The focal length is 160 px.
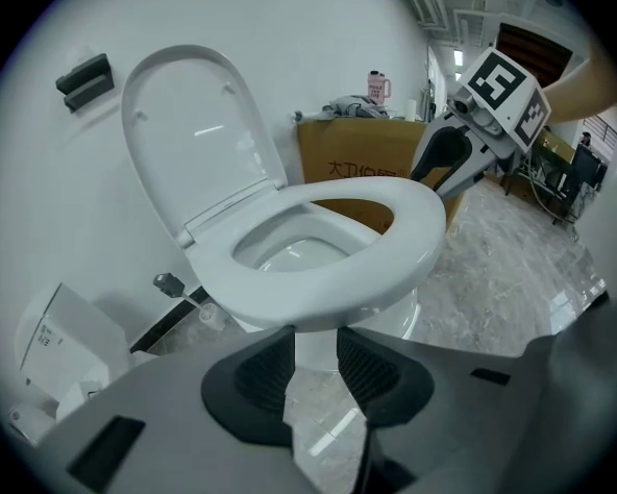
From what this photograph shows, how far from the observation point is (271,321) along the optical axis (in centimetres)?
10.1

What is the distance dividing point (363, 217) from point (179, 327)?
1163 millimetres

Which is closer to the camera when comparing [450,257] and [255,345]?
[255,345]

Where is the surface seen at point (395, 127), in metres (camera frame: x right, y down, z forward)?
(0.296, -0.418, 0.425)

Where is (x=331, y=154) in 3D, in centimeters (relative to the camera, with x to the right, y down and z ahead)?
(10.9, -44.1, 68.4)

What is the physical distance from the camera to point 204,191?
0.39 m

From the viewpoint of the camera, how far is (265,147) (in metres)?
0.44

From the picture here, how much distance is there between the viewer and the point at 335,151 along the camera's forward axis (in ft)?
2.18

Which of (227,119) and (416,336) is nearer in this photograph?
(227,119)

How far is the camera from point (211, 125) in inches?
13.29

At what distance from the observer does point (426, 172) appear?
0.18 m

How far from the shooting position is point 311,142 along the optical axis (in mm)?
721

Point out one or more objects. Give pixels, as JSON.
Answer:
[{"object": "bowl", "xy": [395, 311]}, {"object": "lid", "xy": [191, 124]}]

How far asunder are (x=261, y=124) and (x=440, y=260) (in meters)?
1.06

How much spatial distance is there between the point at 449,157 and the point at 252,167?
1.659 ft

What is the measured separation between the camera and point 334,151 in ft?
2.19

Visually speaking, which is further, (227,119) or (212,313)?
(212,313)
